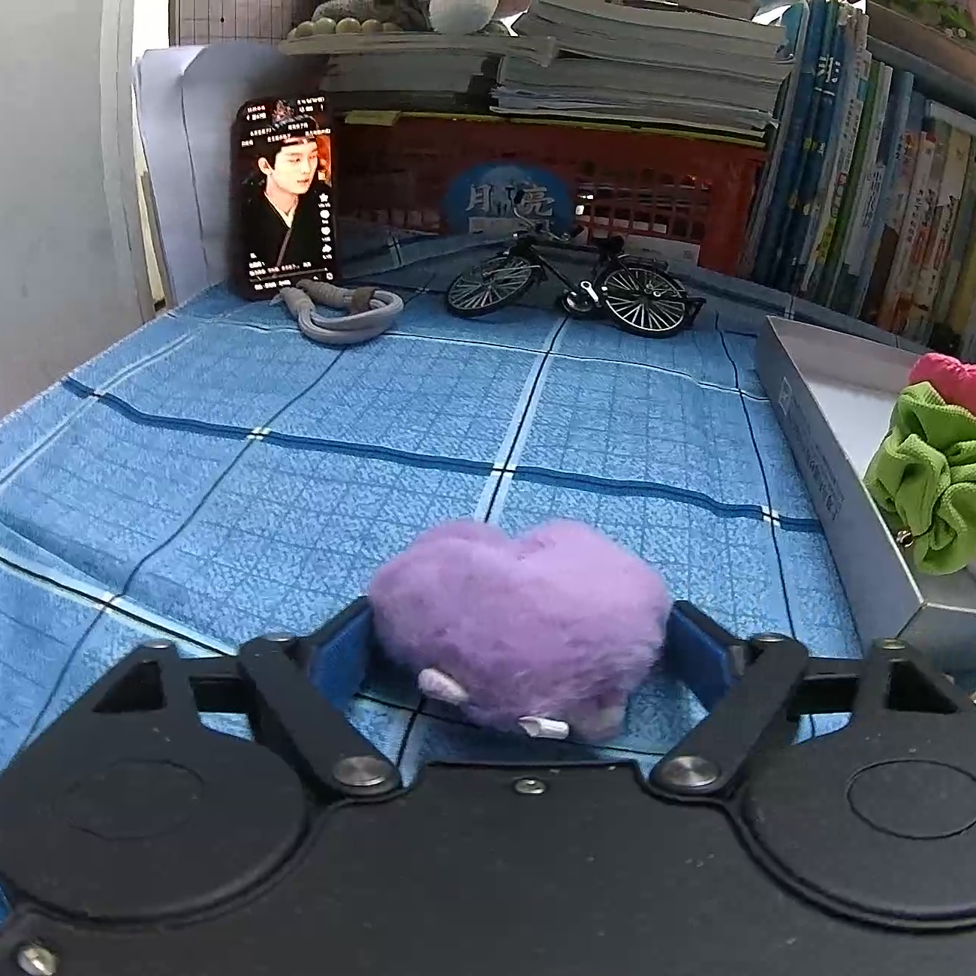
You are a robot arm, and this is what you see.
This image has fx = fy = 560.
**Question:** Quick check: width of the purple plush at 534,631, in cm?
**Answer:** 6.7 centimeters

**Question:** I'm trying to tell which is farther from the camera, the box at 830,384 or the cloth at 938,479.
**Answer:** That would be the box.

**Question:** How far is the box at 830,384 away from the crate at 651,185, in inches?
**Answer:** Just about 8.0 inches.

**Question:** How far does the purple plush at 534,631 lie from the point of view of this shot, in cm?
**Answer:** It's roughly 12.0 centimeters from the lens.

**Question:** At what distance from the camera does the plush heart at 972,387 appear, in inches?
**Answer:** Its depth is about 7.0 inches.

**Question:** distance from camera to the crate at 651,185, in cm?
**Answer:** About 38.3 centimeters.

